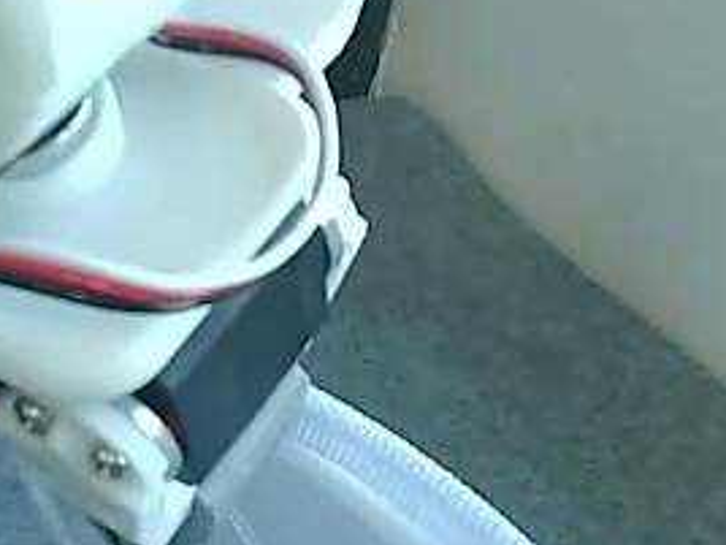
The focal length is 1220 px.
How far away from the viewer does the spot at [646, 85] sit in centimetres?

57 cm

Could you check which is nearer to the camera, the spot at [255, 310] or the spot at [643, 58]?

The spot at [255, 310]

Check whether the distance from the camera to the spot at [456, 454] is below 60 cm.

Yes

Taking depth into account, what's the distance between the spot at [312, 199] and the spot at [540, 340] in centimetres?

42 cm

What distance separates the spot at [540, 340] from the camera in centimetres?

56 cm

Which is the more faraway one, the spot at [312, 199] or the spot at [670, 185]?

The spot at [670, 185]

